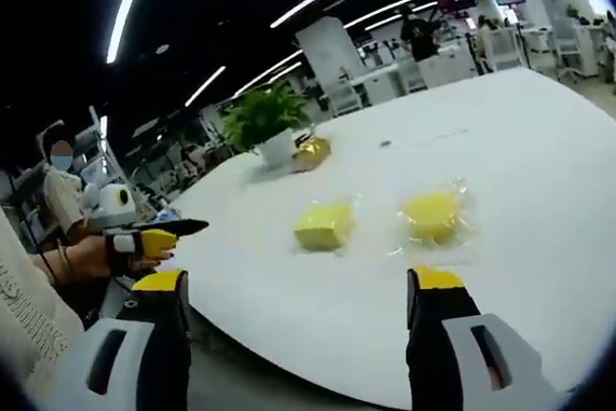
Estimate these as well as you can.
- Is the yellow silicone block at (323,230) wider than a width of 5 cm? Return a boolean.
- True
- Toward the potted plant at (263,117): does the yellow silicone block at (323,230) go closer to the camera or farther from the camera?
- Farther.
- For moving the potted plant to the yellow silicone block at (323,230), state the direction in the image: up or down.
- Down.
